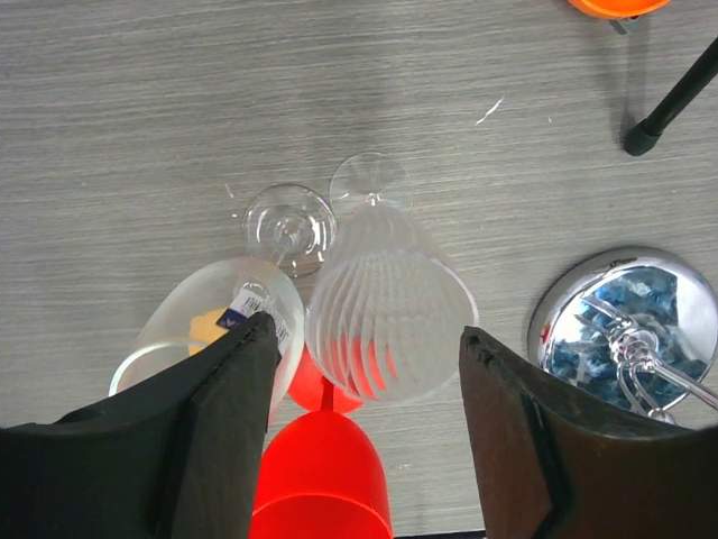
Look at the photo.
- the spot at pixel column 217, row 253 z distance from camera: 0.362 meters
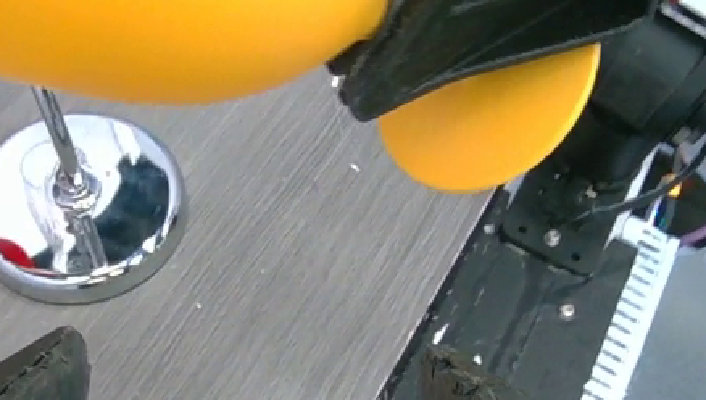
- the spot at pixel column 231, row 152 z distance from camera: 0.518 meters
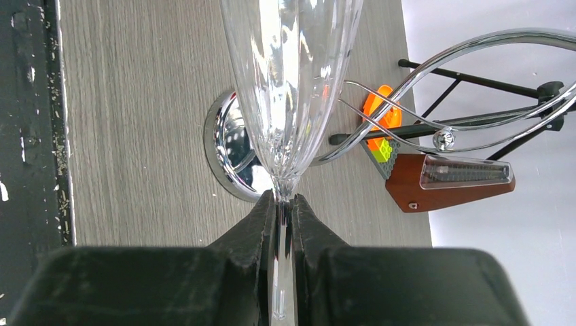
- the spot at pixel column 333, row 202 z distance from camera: 0.470 meters
